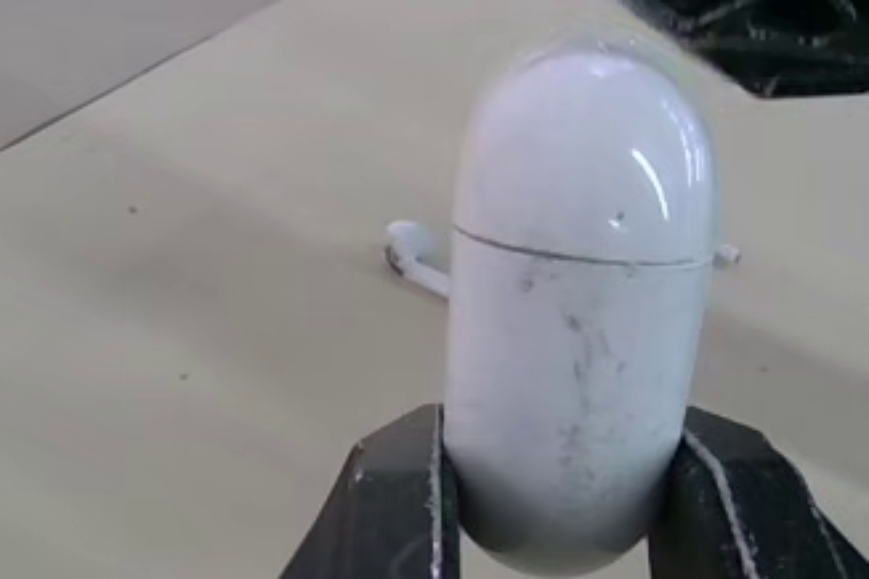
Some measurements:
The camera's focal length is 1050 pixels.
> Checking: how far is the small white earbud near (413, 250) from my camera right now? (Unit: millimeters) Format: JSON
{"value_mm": 316}
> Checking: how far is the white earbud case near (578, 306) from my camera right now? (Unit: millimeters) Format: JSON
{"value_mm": 79}
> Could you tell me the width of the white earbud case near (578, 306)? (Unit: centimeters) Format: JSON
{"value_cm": 2.0}
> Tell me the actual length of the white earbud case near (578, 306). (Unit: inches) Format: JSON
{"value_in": 1.7}
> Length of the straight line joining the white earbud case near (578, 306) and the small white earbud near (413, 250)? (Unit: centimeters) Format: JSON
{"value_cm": 24.1}
